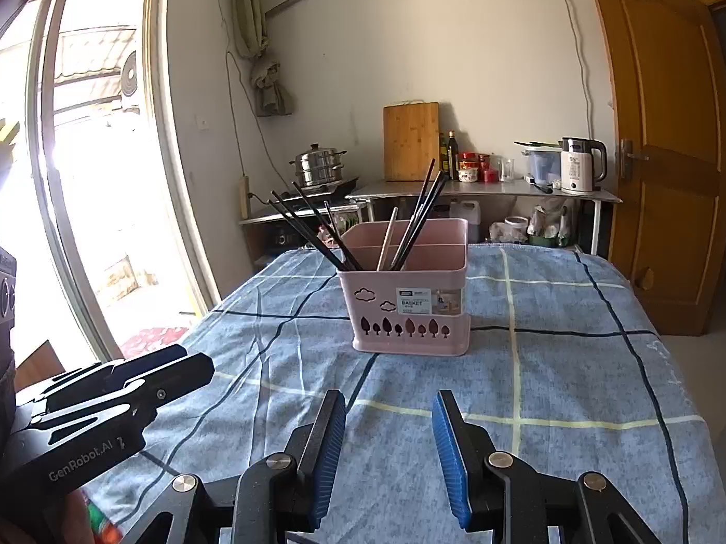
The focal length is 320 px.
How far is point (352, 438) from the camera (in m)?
0.286
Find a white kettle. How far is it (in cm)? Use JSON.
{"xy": [577, 150], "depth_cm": 96.7}
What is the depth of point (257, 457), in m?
0.273
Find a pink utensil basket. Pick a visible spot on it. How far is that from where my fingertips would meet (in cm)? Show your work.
Where the fingertips would meet: pixel (389, 408), depth ≈ 12.9 cm
Pink utensil basket: pixel (413, 312), depth ≈ 36.1 cm
Ahead = object depth - fingertip depth = 36.1 - 12.9 = 23.2 cm
Right of the fingertips ≈ 2.9 cm
Down from the fingertips ≈ -4.5 cm
Distance = √(ahead² + right² + down²) = √(23.2² + 2.9² + (-4.5)²) = 23.8 cm
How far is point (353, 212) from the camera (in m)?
1.477
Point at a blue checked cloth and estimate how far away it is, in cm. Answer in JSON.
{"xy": [557, 366], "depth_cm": 31.9}
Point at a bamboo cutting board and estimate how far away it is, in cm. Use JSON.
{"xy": [409, 127], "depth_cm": 146.6}
